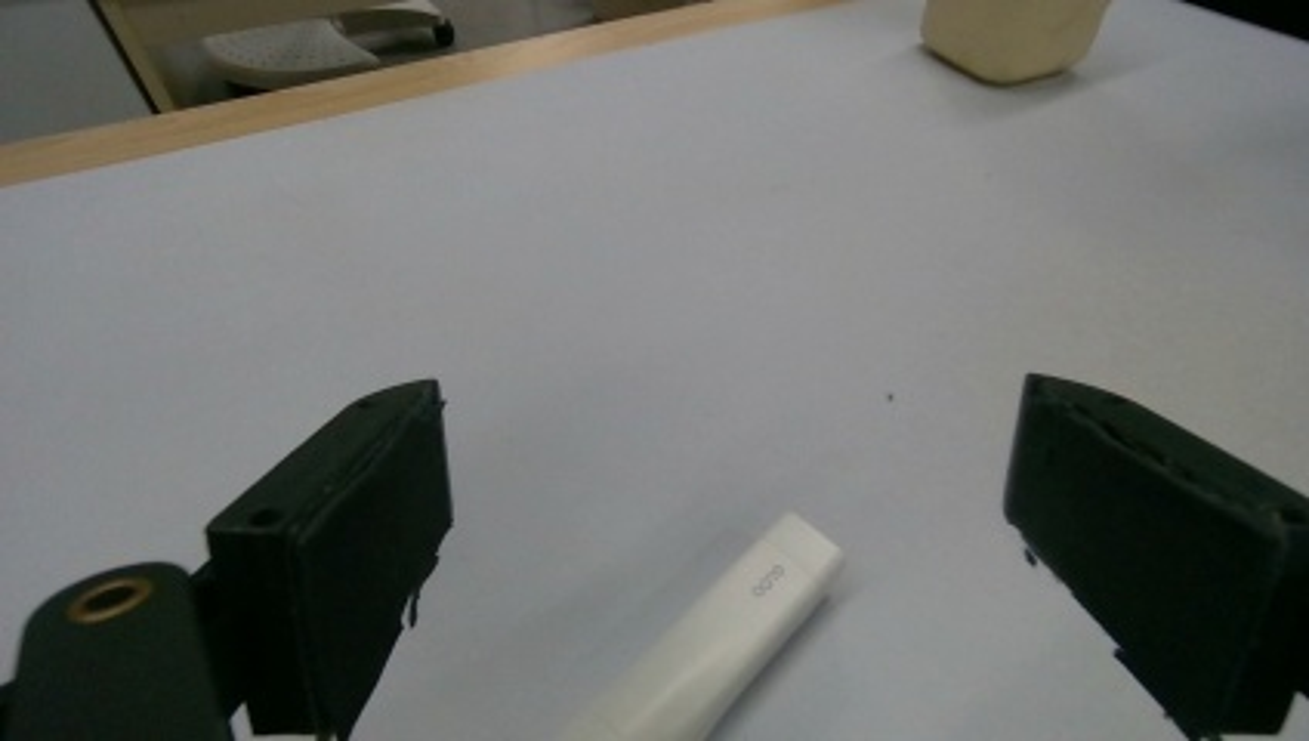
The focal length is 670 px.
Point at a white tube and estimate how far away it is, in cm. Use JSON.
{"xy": [665, 702], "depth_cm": 14.7}
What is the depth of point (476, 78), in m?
0.435
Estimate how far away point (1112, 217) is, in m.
0.308
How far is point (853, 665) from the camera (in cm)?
17.0
